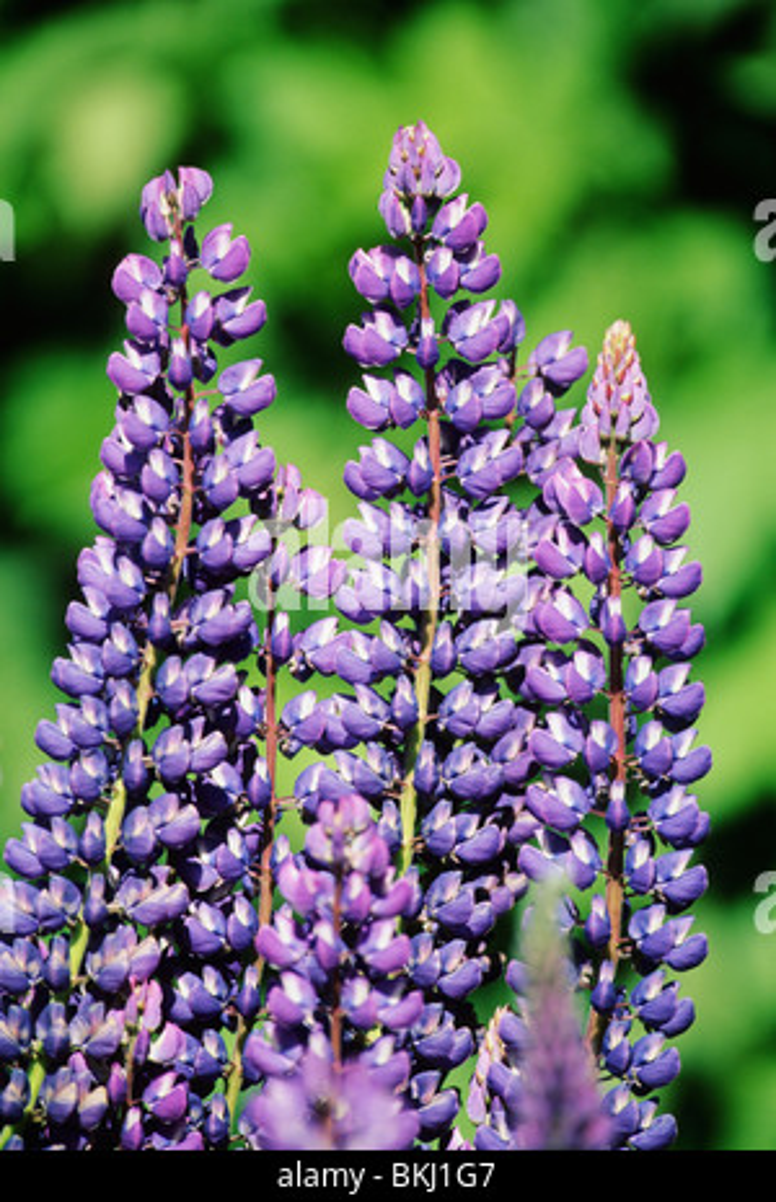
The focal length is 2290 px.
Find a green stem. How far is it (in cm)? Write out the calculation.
Pixel: (435, 593)
Edge pixels: (404, 872), (420, 241)
Apparent span = sqrt((420 - 404)^2 + (872 - 241)^2) = 631 px
Physical span ≈ 18.0 cm
Depth = focal length * physical span / apparent span = 2290 * 18.0 / 631 = 65.3 cm
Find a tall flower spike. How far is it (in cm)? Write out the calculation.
Pixel: (441, 588)
Edge pixels: (425, 130), (433, 1138)
Apparent span = sqrt((433 - 425)^2 + (1138 - 130)^2) = 1008 px
Physical span ≈ 28.9 cm
Depth = focal length * physical span / apparent span = 2290 * 28.9 / 1008 = 65.7 cm
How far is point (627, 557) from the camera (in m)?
0.650
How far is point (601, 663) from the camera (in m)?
0.641
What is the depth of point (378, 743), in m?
0.654
